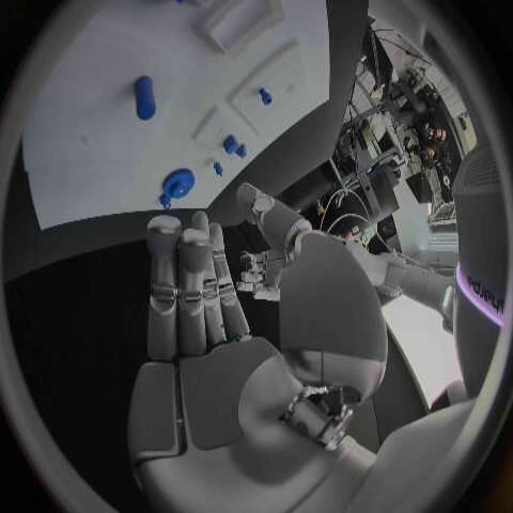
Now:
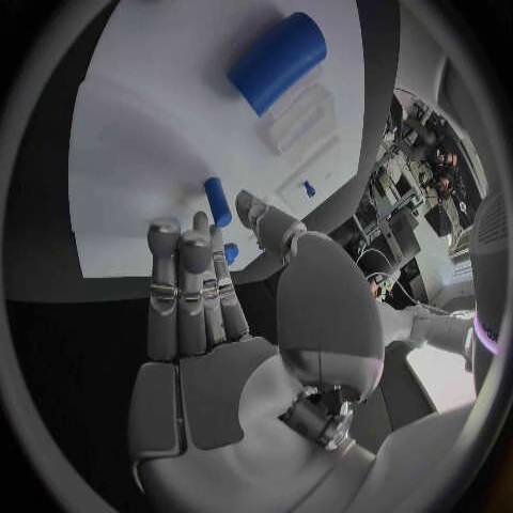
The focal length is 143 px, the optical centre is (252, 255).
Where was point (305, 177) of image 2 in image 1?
[259, 84]
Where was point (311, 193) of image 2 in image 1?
[267, 100]
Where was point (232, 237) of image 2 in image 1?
[184, 160]
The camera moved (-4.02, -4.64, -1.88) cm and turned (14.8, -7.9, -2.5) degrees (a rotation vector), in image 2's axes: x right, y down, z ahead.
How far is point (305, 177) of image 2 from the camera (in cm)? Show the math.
Same point in image 1: (259, 84)
Lens distortion: too large to triangulate
Depth ≈ 19.4 cm
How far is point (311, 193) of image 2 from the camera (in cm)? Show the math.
Same point in image 1: (267, 100)
Lens distortion: too large to triangulate
Depth ≈ 19.7 cm
